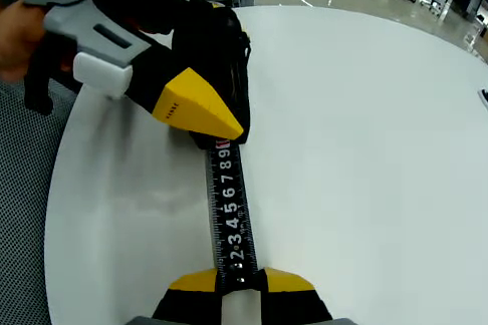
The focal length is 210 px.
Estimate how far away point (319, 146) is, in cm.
16.0
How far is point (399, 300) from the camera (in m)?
0.106
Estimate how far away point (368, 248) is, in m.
0.127
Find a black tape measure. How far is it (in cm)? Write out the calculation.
Pixel: (233, 242)
Edges: (211, 218), (248, 214)
Span in the image = sqrt((248 - 211)**2 + (218 - 214)**2) = 37 px
True span ~ 2.2 cm
Distance = focal length * true span / span in the image = 210 * 2.2 / 37 = 12.5 cm
